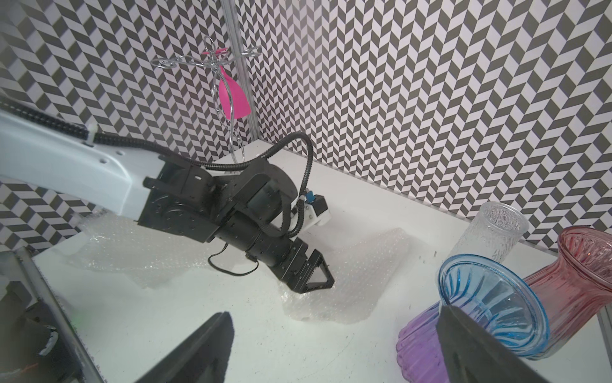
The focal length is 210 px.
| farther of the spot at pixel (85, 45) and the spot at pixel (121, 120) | the spot at pixel (121, 120) |
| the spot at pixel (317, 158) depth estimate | 808 mm |
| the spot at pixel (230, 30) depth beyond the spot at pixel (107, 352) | 351 mm |
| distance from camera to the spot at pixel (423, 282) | 456 mm |
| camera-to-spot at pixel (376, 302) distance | 423 mm |
